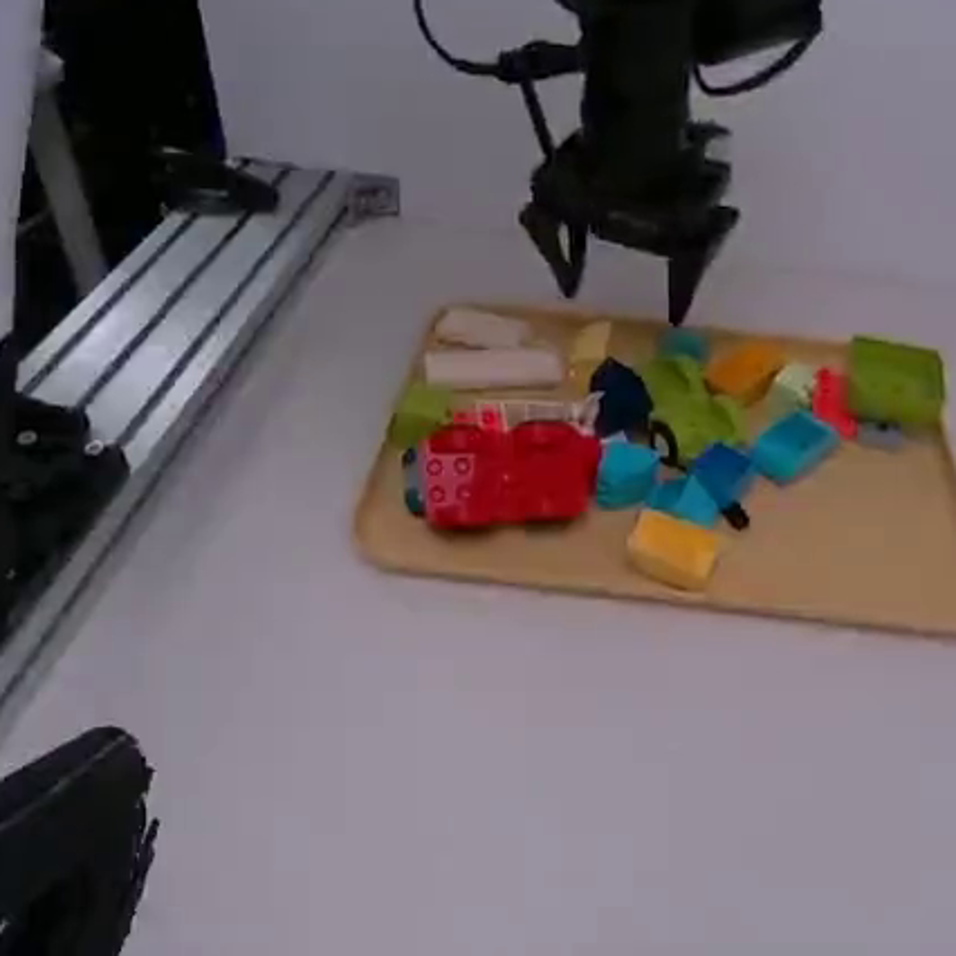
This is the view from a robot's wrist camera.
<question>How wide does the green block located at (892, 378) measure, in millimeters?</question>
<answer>Approximately 62 mm.</answer>
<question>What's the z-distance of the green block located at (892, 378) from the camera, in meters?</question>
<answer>Approximately 0.603 m.</answer>
